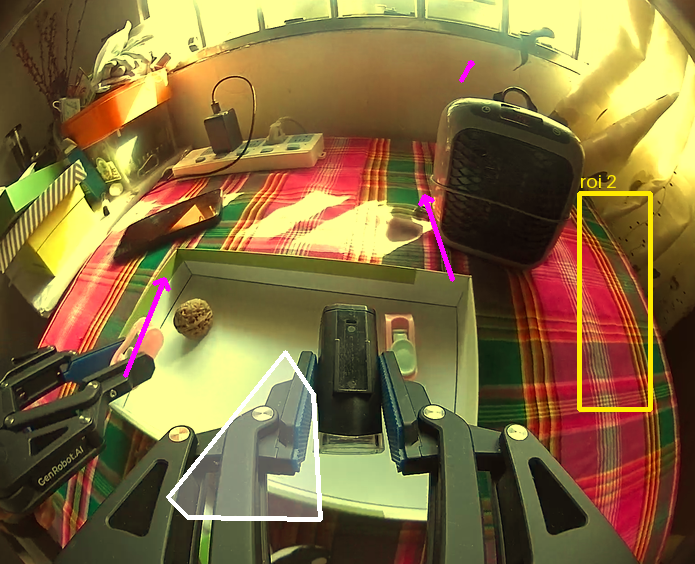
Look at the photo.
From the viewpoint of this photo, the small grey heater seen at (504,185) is 16.8 cm away.
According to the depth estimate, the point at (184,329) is 17.6 cm from the camera.
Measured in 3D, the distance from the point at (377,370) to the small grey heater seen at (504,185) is 15.5 cm.
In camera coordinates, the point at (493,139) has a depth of 15.1 cm.
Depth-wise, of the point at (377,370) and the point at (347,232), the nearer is the point at (377,370).
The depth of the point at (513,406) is 14.6 cm.
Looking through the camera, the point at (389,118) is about 41.7 cm away.
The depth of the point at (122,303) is 22.5 cm.
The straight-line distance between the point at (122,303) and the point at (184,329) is 12.9 cm.
